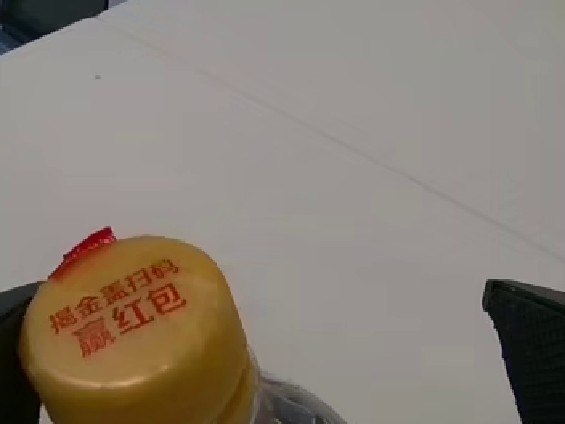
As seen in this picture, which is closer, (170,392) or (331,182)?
(170,392)

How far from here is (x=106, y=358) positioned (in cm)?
7.3

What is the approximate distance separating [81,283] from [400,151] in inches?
13.02

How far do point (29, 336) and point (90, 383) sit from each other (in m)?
0.011

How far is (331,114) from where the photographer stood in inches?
17.06

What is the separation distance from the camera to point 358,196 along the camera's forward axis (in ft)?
1.184

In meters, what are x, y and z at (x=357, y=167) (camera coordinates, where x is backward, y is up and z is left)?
(-0.383, 0.026, -0.043)

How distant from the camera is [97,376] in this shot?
0.234 ft

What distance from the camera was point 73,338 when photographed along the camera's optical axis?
73mm

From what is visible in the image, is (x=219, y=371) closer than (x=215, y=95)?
Yes

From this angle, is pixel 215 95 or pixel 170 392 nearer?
pixel 170 392

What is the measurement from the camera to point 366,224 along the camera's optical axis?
0.341 m

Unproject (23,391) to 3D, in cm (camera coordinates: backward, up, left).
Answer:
(-7.9, -2.4, 3.4)

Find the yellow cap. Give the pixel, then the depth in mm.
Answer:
(134,355), 73 mm

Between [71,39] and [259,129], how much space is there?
0.291 metres

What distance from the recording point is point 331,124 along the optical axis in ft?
1.391

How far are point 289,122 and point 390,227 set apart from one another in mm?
127

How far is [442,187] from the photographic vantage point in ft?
1.182
